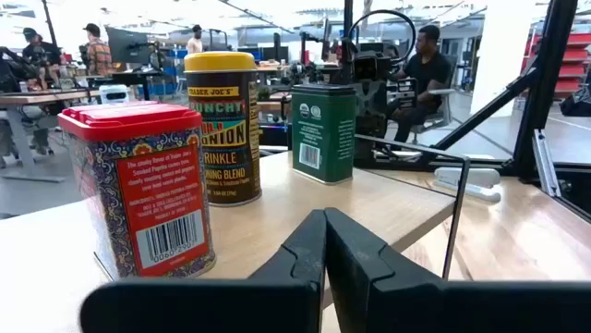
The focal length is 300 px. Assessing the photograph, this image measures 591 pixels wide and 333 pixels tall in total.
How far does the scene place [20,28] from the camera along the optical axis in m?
3.401

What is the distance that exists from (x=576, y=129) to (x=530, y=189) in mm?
4360

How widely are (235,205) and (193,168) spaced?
3.47 inches

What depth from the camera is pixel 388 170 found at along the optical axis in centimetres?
73.9

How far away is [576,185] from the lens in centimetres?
66.4

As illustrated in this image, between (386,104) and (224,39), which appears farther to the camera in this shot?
(224,39)

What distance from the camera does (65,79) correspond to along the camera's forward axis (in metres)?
3.358

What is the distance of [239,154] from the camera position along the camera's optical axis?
216 mm

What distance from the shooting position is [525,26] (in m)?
4.065

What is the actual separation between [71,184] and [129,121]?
3.519 metres

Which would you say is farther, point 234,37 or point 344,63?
point 234,37

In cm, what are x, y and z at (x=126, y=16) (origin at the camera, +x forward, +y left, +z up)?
(406.4, 233.9, 209.7)

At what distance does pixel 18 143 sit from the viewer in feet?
10.080

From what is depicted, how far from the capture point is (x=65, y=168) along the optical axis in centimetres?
333.5

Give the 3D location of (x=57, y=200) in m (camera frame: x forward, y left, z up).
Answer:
(2.539, 2.057, -0.267)

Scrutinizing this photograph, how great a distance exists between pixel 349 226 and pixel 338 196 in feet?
0.490

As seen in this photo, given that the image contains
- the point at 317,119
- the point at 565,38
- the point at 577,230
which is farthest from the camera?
the point at 565,38

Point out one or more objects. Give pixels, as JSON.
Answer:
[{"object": "seated person", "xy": [427, 64]}]
